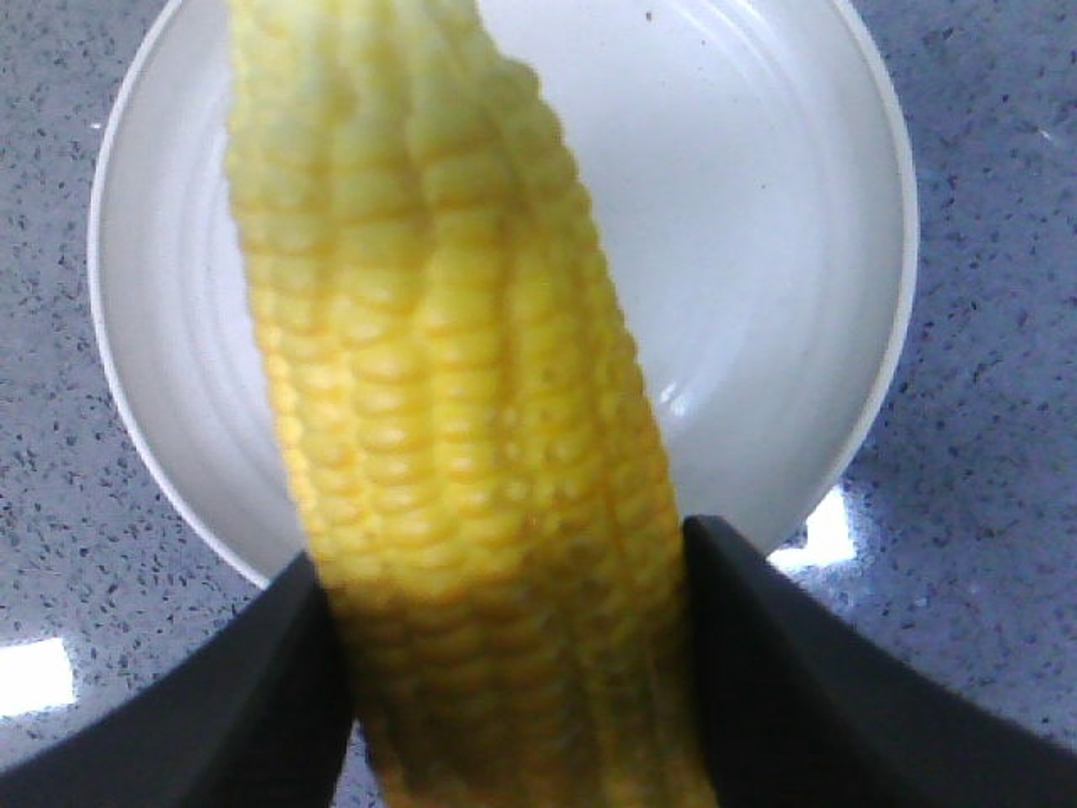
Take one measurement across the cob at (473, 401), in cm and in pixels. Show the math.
Physical size ≈ 4.2 cm
Edge pixels: (281, 444), (636, 366)
Size in the image = sqrt((636 - 281)^2 + (444 - 366)^2) = 363 px
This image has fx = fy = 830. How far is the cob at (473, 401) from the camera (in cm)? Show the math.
Distance = focal length * physical size / size in the image = 830 * 4.2 / 363 = 9.6 cm
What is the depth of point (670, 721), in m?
0.101
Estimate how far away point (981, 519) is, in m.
0.202
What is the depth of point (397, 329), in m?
0.085
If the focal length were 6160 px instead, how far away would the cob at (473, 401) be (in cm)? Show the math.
Distance = focal length * physical size / size in the image = 6160 * 4.2 / 363 = 71.3 cm
